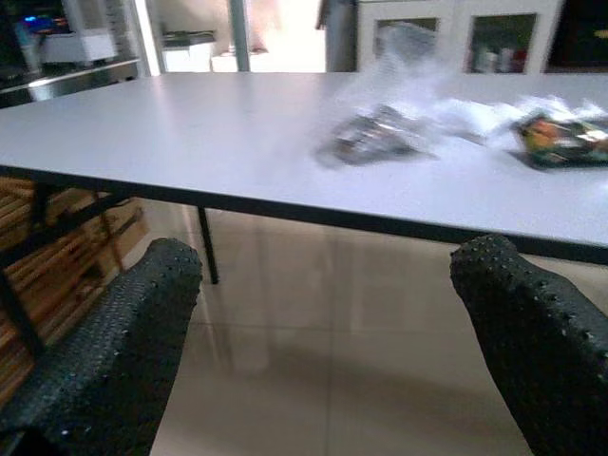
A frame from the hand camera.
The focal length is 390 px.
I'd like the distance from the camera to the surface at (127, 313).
That's 2.6 in.
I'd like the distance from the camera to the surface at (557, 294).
That's 2.7 in.
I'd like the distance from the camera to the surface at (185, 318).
That's 3.6 in.
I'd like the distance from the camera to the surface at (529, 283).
That's 2.9 in.
